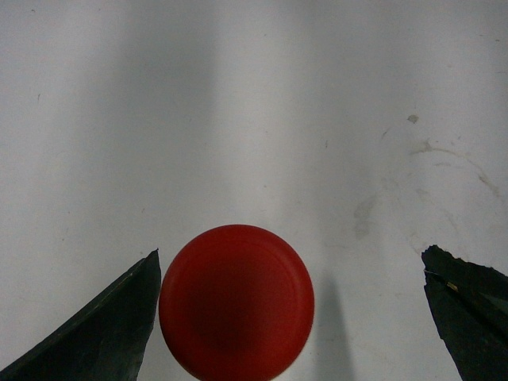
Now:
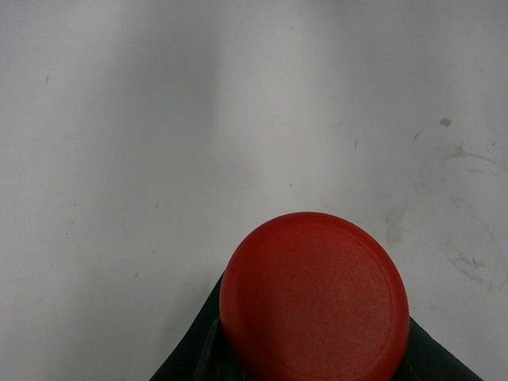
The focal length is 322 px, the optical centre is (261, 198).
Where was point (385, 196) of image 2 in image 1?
[354, 192]
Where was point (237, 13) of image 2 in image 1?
[214, 22]
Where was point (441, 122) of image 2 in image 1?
[409, 119]
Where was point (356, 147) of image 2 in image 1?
[327, 147]
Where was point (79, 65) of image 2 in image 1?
[68, 81]
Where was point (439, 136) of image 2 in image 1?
[406, 132]
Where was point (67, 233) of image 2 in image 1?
[63, 239]
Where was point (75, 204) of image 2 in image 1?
[69, 212]
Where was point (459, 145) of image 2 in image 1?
[426, 140]
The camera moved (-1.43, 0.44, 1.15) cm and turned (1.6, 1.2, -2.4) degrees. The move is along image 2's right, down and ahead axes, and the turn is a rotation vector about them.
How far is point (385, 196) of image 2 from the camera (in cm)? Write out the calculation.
Same point in image 1: (354, 192)
Lens distortion: small
With the camera's turn undone = (354, 192) rotated by (-1.6, -1.2, 2.4) degrees = (347, 205)
Shift in x = 347 − 385 = -38 px
Pixels from centre = 347 − 261 = 86 px
Depth = (focal length × move right − pixels from centre × move ahead) ÷ shift = (322 × (-1.43) − 86 × 1.15) ÷ (-38) = (-460.46 − 98.9) ÷ (-38) = -559.36 ÷ (-38) = 14.7 cm
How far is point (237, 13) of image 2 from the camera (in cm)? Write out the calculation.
Same point in image 1: (214, 22)
Lens distortion: small
With the camera's turn undone = (214, 22) rotated by (-1.6, -1.2, 2.4) degrees = (215, 31)
Shift in x = 215 − 237 = -22 px
Pixels from centre = 215 − 261 = -46 px
Depth = (focal length × move right − pixels from centre × move ahead) ÷ shift = (322 × (-1.43) − (-46) × 1.15) ÷ (-22) = (-460.46 − (-52.9)) ÷ (-22) = -407.56 ÷ (-22) = 18.5 cm
